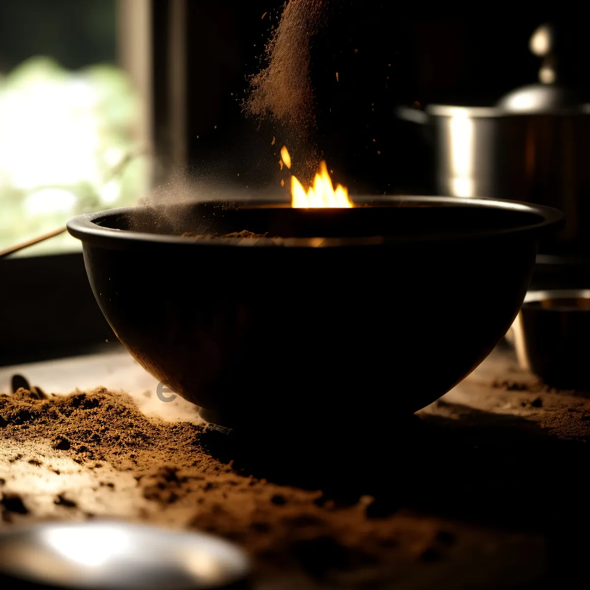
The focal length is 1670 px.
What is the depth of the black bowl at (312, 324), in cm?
74.9
